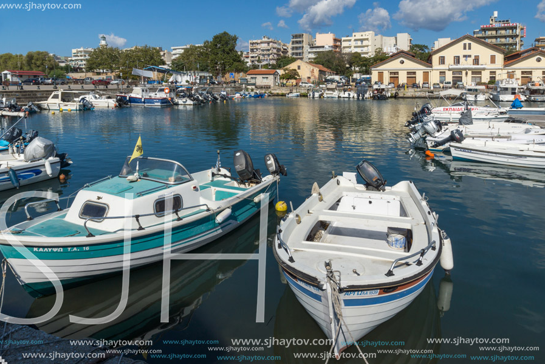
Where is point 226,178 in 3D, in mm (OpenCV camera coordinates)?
(-1558, -133, 12931)

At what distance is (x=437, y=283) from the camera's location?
810 centimetres

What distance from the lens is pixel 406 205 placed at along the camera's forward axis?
9.26 metres

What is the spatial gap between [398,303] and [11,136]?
711 inches

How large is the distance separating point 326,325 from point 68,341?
149 inches

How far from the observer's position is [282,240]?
7044 millimetres

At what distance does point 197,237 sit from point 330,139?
1978 cm

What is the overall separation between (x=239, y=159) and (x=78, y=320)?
6.53m

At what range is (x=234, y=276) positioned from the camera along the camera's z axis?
8784mm

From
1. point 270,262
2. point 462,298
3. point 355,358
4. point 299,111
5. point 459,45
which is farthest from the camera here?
point 459,45

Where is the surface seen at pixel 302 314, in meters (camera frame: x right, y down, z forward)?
(0.56, 2.47, 7.16)

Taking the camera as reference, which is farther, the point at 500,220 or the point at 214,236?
the point at 500,220

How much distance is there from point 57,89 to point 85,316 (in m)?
66.2

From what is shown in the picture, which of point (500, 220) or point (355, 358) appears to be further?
point (500, 220)

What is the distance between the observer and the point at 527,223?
11.4 metres

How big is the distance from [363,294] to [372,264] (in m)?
1.06

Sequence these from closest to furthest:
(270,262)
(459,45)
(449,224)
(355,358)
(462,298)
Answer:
1. (355,358)
2. (462,298)
3. (270,262)
4. (449,224)
5. (459,45)

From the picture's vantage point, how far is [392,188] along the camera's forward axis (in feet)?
35.3

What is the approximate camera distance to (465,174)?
17434 mm

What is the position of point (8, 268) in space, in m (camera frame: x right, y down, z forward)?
(-6.06, 1.99, 8.78)

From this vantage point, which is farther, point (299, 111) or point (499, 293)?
point (299, 111)

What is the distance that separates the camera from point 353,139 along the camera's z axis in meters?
27.8

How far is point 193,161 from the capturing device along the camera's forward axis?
20.2 meters
